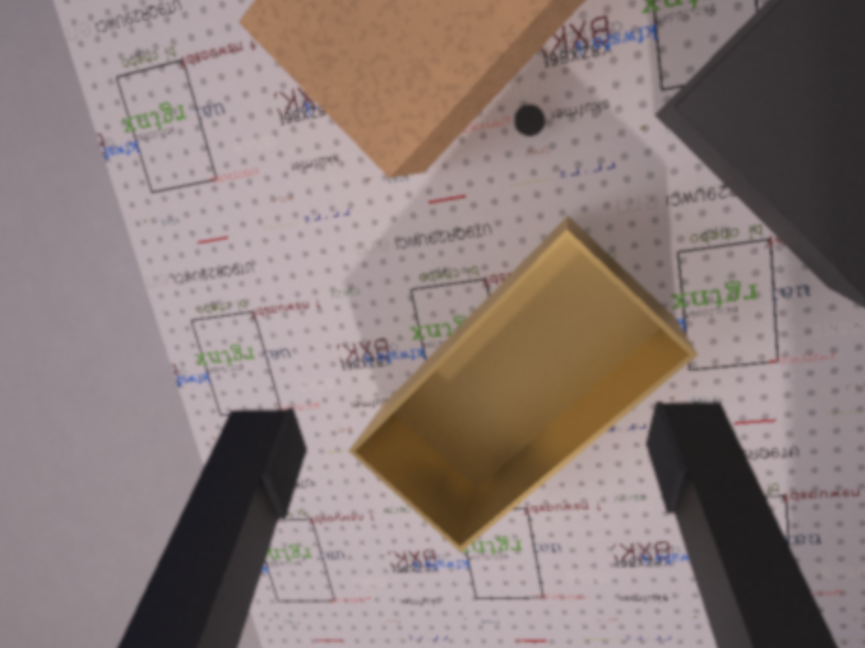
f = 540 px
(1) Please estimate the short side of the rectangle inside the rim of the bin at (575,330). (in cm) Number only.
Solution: 9.2
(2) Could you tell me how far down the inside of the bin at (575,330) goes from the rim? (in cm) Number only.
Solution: 6.3
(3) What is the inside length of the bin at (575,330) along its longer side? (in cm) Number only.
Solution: 19.0
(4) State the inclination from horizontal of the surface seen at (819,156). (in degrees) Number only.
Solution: 0
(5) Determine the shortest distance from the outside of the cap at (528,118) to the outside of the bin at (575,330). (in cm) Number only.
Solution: 5.4
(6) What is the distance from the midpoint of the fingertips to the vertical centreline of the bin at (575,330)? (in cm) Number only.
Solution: 8.2
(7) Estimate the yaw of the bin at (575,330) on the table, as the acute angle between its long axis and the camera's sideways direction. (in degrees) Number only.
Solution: 49
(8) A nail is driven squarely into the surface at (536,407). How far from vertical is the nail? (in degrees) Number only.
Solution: 0
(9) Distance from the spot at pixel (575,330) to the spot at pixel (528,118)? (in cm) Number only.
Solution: 14.1
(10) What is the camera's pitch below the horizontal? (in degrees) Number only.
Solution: 67
